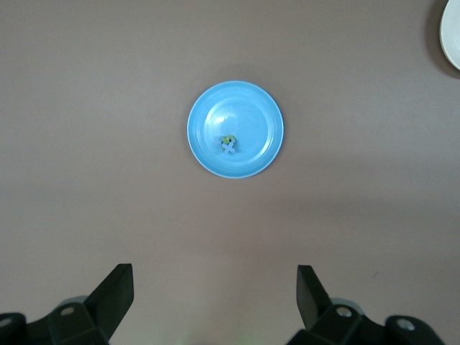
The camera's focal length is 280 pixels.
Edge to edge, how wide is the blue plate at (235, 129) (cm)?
About 20 cm, judging by the image.
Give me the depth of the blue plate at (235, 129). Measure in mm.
Maybe 601 mm.
